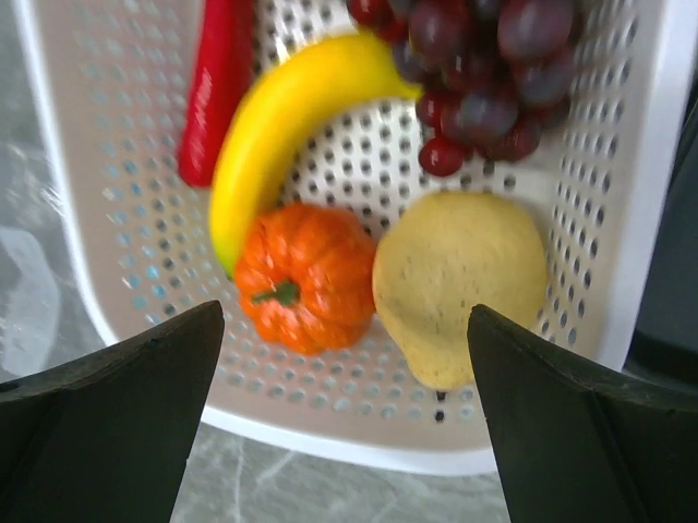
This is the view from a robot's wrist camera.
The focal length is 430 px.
**between the point at [561, 351] and the point at [444, 167] which is further from camera
Use a full sentence.**
Between the point at [561, 351] and the point at [444, 167], the one lying at greater depth is the point at [444, 167].

**In the actual world, the point at [671, 267] is how far from the point at [354, 143]? Use a full sentence.**
Measured in 3D, the distance from the point at [671, 267] to the point at [354, 143] is 16.8cm.

**Please tell me the depth of the point at [354, 143] as seen from the camera. Tell me briefly.**
The camera depth at the point at [354, 143] is 23.2cm.

**Which of the two, the point at [405, 131] or the point at [507, 349], is further from the camera? Use a full sentence.**
Between the point at [405, 131] and the point at [507, 349], the more distant from the lens is the point at [405, 131].

